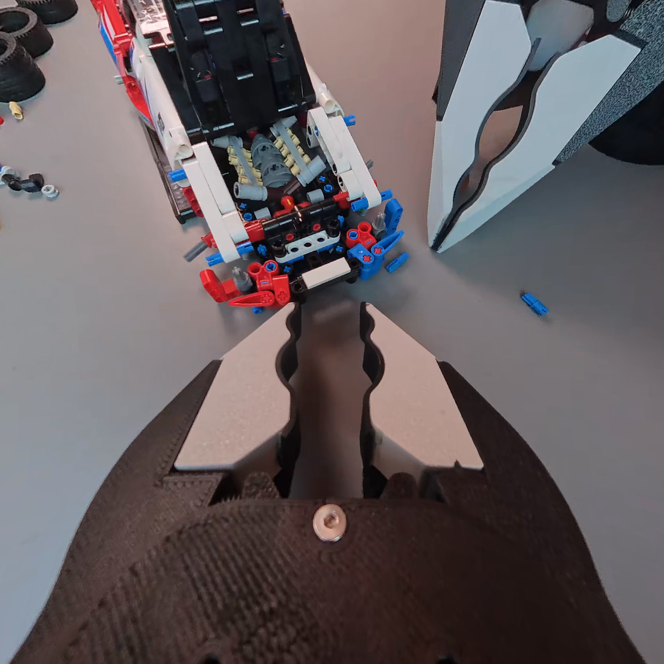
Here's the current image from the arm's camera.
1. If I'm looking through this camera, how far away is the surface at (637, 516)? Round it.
13 cm
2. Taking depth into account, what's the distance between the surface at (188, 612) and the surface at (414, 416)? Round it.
6 cm
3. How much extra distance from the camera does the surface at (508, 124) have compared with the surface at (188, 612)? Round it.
18 cm
